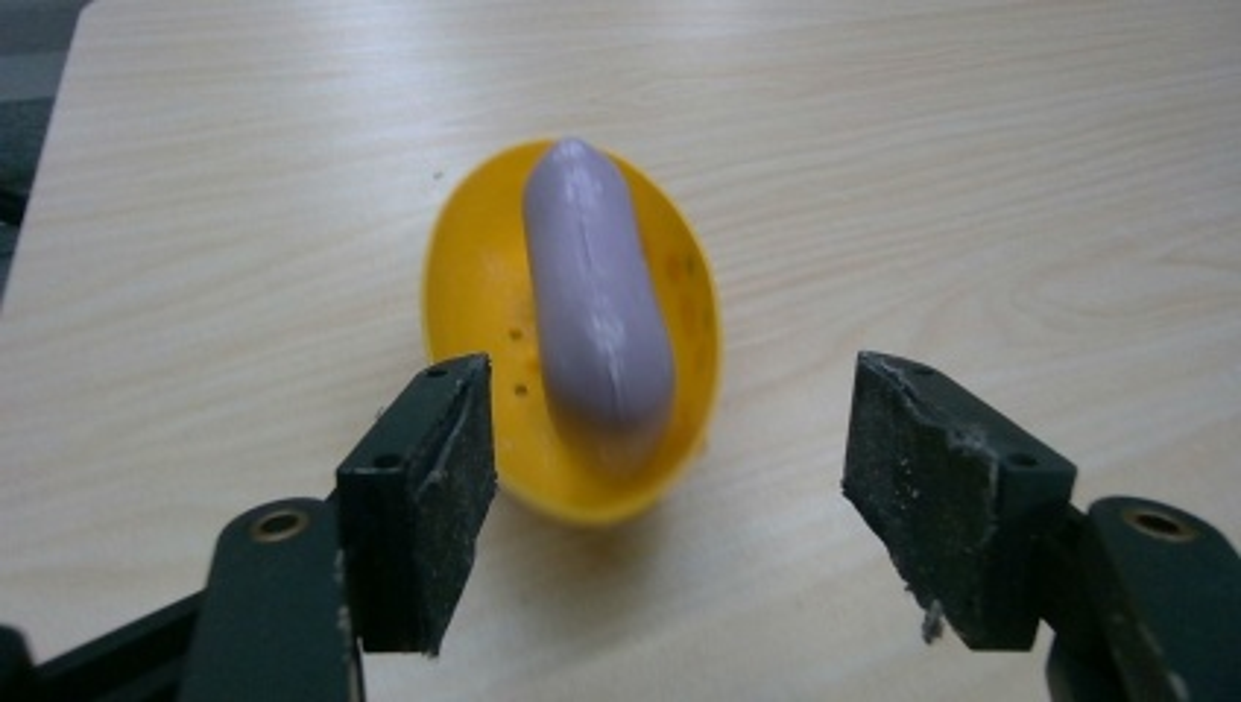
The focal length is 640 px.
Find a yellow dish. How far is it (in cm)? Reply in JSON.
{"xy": [475, 276], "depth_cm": 19.8}
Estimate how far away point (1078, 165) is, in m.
0.319
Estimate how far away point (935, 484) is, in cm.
8.1
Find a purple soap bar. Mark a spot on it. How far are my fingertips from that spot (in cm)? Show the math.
Where the fingertips would meet: pixel (674, 393), depth ≈ 11.4 cm
Purple soap bar: pixel (604, 349), depth ≈ 14.9 cm
Ahead = object depth - fingertip depth = 14.9 - 11.4 = 3.5 cm
Right of the fingertips ≈ -1.3 cm
Down from the fingertips ≈ -0.8 cm
Total distance = sqrt(ahead^2 + right^2 + down^2) = sqrt(3.5^2 + (-1.3)^2 + (-0.8)^2) = 3.8 cm
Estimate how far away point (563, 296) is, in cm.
15.5
